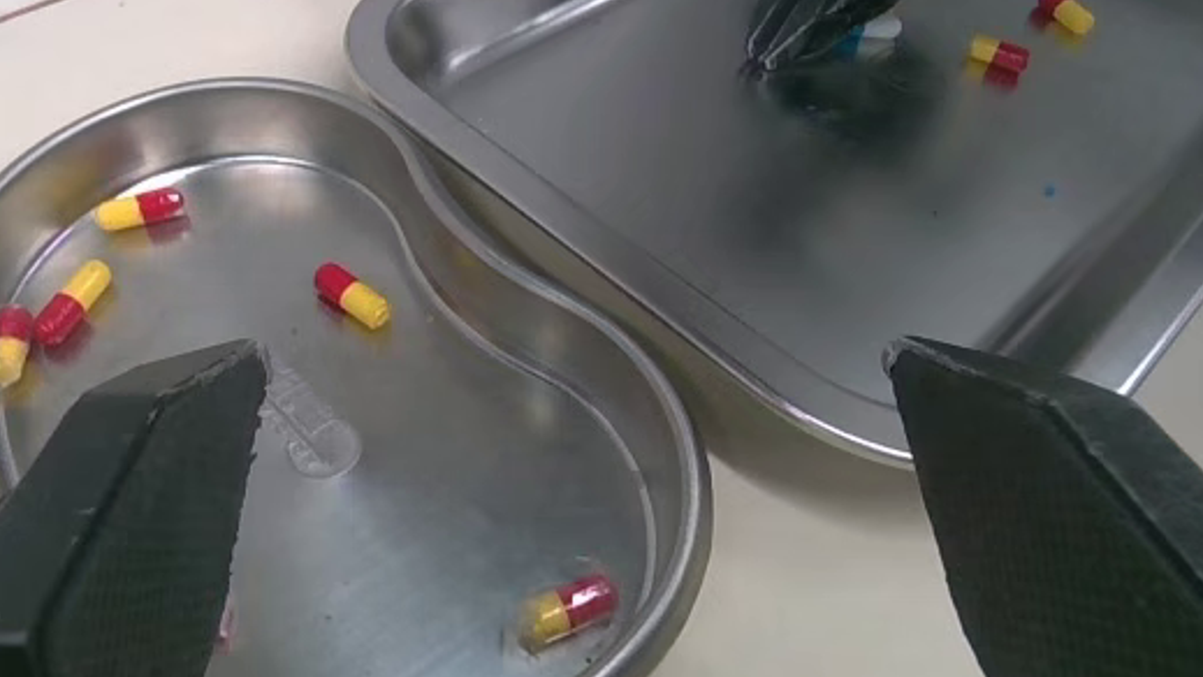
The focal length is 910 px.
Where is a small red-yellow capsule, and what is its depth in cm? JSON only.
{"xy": [582, 603], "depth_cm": 15.7}
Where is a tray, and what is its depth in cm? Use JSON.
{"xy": [480, 453], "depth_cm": 18.4}
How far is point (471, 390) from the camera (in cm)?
19.4
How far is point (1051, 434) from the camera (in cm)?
7.3
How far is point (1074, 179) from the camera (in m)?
0.245
